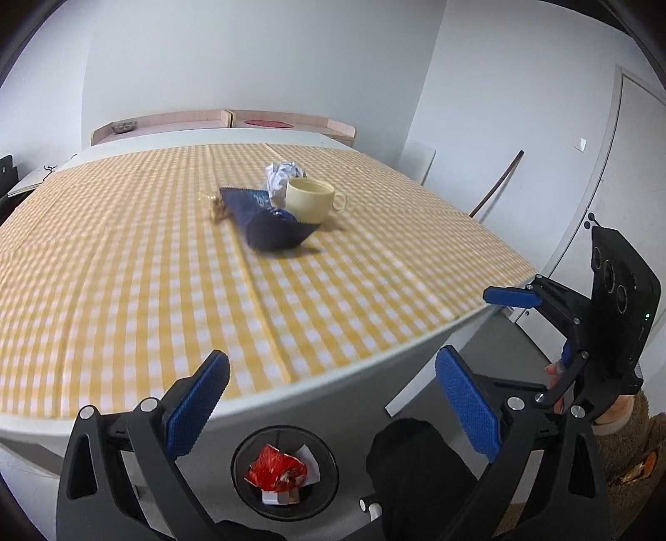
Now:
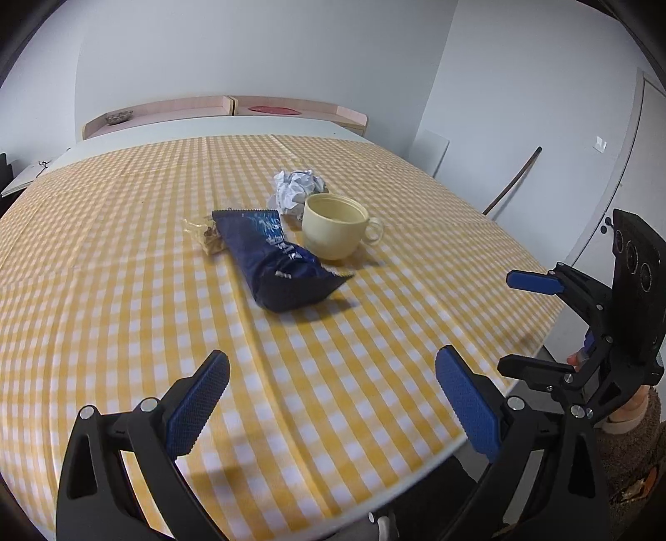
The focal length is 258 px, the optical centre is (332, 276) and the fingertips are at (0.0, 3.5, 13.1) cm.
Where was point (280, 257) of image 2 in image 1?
[267, 214]
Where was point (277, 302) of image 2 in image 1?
[263, 242]
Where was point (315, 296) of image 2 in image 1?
[290, 238]
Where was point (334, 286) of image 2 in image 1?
[305, 233]
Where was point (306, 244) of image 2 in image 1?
[288, 210]
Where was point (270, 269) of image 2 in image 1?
[259, 219]
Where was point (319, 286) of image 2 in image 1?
[293, 231]
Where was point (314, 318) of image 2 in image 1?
[291, 256]
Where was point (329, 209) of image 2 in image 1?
[305, 187]
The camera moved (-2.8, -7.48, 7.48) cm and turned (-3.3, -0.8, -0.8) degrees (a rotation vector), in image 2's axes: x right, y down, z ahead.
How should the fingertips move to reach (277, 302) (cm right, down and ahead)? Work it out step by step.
Match in image 1: (263, 242)
Lens distortion: small
Corrected for the turn = (263, 242) rotated by (3.3, 0.8, 0.8) degrees = (267, 226)
Parallax in y = 226 - 302 = -76 px
Pixels from centre = 226 - 276 = -50 px
Depth = (focal length * move down - pixels from centre * move ahead) / parallax = (258 * (-7.48) - (-50) * 7.48) / (-76) = (-1929.84 - (-374)) / (-76) = -1555.84 / (-76) = 20.5 cm
Right of the camera ~ -4.5 cm
Down from the camera ~ 2.2 cm
From the fingertips = (right, down, depth) - fingertips = (-4.5, 2.2, 20.5) - (0.0, 3.5, 13.1) = (-4.5, -1.3, 7.4) cm
Between the fingers? no
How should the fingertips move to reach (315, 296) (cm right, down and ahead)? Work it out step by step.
Match in image 1: (290, 238)
Lens distortion: small
Corrected for the turn = (290, 238) rotated by (3.3, 0.8, 0.8) degrees = (294, 222)
Parallax in y = 222 - 296 = -74 px
Pixels from centre = 222 - 276 = -54 px
Depth = (focal length * move down - pixels from centre * move ahead) / parallax = (258 * (-7.48) - (-54) * 7.48) / (-74) = (-1929.84 - (-403.92)) / (-74) = -1525.92 / (-74) = 20.6 cm
Right of the camera = (x - centre x) * depth / focal length = (315 - 332) * 20.6 / 258 = -1.4 cm
Down from the camera = (y - centre y) * depth / focal length = (296 - 276) * 20.6 / 258 = 1.6 cm
From the fingertips = (right, down, depth) - fingertips = (-1.4, 1.6, 20.6) - (0.0, 3.5, 13.1) = (-1.4, -1.9, 7.5) cm
Between the fingers? no
